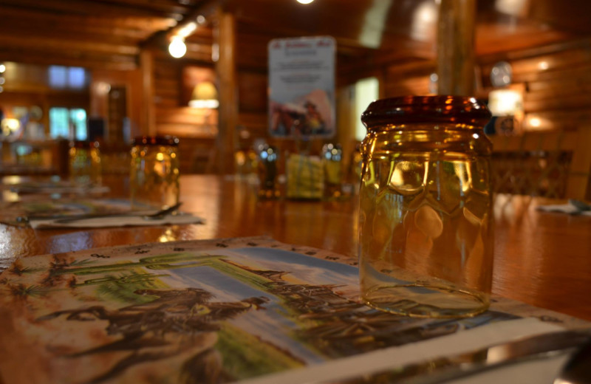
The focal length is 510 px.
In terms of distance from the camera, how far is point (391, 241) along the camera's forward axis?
1.37 feet

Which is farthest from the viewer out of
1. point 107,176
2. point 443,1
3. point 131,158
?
point 443,1

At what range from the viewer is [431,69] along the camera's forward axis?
32.2 feet

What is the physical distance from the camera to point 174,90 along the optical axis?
9.96 m

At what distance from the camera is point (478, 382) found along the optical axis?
246 mm

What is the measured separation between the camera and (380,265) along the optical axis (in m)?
0.40

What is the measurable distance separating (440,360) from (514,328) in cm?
9

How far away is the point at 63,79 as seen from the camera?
1688cm

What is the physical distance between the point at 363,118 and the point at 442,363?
0.21 m

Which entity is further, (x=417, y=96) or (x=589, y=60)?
(x=589, y=60)

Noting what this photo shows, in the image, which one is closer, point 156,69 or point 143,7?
point 143,7

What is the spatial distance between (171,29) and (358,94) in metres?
5.10

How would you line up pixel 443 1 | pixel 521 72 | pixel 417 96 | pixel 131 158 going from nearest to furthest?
pixel 417 96 → pixel 131 158 → pixel 443 1 → pixel 521 72

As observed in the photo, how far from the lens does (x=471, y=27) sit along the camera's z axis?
368 cm

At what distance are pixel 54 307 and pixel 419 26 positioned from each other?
7.83 metres

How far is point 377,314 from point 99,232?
552 millimetres

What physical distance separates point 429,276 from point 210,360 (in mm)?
235

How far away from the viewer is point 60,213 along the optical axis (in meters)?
1.01

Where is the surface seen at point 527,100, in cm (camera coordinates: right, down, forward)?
(395, -156, 859)

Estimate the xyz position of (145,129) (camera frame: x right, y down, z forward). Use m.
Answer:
(-2.83, -1.18, 9.52)

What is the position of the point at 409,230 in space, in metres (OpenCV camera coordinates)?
(0.09, 0.03, 0.41)

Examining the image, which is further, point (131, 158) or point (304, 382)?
point (131, 158)

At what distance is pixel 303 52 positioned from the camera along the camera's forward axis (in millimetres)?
1535
